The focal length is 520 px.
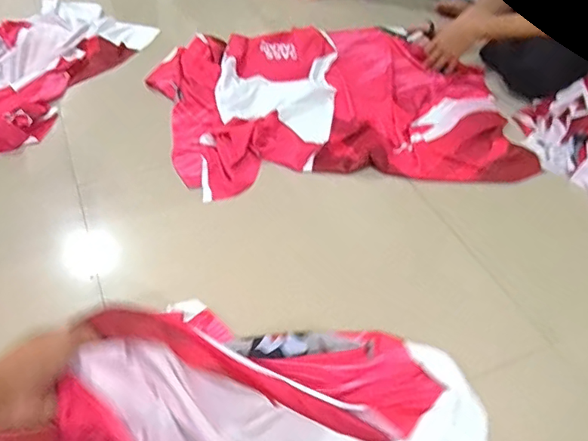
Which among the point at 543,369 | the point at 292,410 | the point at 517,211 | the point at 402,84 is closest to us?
the point at 292,410

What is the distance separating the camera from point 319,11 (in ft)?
5.519

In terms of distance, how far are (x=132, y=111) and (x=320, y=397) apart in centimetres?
75.1

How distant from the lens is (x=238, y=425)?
0.618m

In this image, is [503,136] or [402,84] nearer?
[503,136]

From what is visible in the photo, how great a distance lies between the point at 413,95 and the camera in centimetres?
123.0

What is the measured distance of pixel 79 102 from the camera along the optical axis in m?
1.129

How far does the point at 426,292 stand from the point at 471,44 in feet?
2.419

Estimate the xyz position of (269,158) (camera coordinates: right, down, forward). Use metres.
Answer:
(-0.048, -0.124, 1.037)

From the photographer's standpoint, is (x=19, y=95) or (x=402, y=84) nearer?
(x=19, y=95)

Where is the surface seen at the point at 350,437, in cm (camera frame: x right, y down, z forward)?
(7.0, 27.0, 64.7)

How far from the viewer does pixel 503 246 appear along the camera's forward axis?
93.9 cm

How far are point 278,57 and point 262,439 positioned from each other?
99.0 centimetres

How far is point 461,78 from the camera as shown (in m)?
1.289

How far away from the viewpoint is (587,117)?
1065mm

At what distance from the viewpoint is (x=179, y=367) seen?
0.565m

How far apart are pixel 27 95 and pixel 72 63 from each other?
15.7 cm

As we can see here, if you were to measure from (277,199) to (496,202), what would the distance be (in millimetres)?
423

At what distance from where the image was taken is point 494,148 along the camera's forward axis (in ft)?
3.590

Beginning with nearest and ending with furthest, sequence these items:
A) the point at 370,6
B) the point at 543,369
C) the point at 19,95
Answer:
the point at 543,369
the point at 19,95
the point at 370,6

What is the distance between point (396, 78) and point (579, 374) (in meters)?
0.799

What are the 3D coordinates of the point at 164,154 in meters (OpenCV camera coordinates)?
(-0.255, -0.130, 1.024)

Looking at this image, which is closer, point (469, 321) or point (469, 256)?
point (469, 321)
